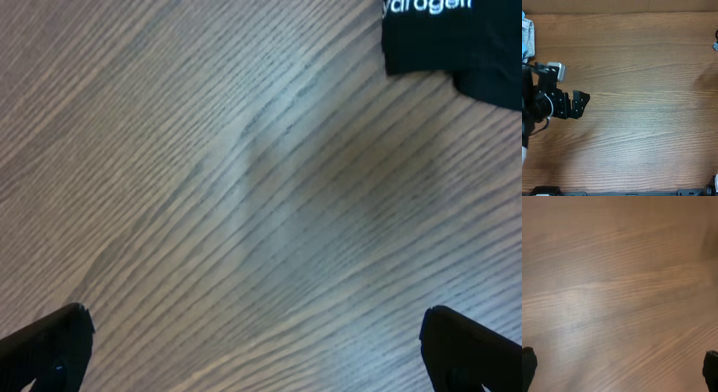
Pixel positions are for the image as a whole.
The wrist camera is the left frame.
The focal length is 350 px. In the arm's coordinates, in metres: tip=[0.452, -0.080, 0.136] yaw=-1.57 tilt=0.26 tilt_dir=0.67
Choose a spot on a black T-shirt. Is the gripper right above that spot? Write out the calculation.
Black T-shirt: pixel (486, 44)
Spot straight below the gripper: (292, 200)
Gap right in the picture ~ 0.097 m
Gap up in the picture ~ 0.090 m
Picture right, in the arm's axes = (cos(yaw), sin(yaw)) = (cos(-1.57), sin(-1.57)) = (0.001, -1.000)
Picture up, in the arm's axes = (-sin(yaw), cos(yaw)) = (1.000, 0.001)
Move = gap right * picture right + gap up * picture up = 0.097 * (0.001, -1.000) + 0.090 * (1.000, 0.001) = (0.090, -0.097) m
Goal = tip + move = (0.452, -0.080) + (0.090, -0.097) = (0.542, -0.177) m
Length of the move = sqrt(0.090**2 + (-0.097)**2) = 0.132 m
Lined up (within 0.02 m)? 0.132 >= 0.02, so no
